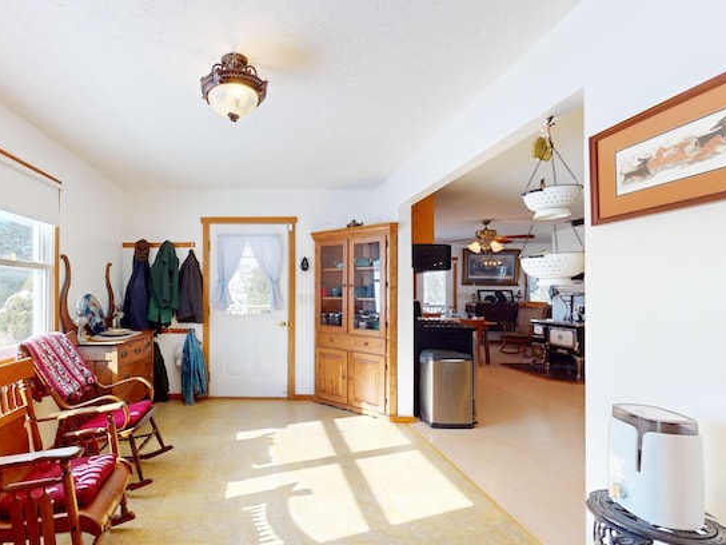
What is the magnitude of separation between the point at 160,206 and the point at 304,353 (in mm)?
2370

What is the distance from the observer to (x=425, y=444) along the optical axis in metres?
3.26

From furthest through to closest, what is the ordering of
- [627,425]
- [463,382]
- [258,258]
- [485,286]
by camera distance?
[485,286], [258,258], [463,382], [627,425]

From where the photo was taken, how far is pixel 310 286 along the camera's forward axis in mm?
4538

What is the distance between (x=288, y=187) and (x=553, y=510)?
375 centimetres

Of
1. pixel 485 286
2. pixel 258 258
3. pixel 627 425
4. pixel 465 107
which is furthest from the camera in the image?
pixel 485 286

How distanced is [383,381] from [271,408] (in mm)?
1281

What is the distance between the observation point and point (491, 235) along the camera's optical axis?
6398 millimetres

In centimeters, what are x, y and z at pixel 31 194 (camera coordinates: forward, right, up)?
(270, -232, 55)

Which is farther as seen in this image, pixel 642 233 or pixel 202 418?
pixel 202 418

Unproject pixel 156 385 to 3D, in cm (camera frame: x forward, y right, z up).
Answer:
(424, -226, -123)

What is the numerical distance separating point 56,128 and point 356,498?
10.6 feet

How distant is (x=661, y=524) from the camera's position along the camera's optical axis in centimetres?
92

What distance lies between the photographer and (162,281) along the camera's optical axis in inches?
167

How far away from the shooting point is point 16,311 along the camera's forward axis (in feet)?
9.01

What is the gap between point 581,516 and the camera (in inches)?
88.3

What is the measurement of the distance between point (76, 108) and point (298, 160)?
162 cm

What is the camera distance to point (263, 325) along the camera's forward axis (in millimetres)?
4499

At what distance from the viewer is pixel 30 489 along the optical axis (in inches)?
55.3

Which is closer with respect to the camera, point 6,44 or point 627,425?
point 627,425

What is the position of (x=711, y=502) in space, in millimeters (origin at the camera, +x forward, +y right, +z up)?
(1030, 909, -600)

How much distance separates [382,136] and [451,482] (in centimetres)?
248

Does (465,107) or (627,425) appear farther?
(465,107)
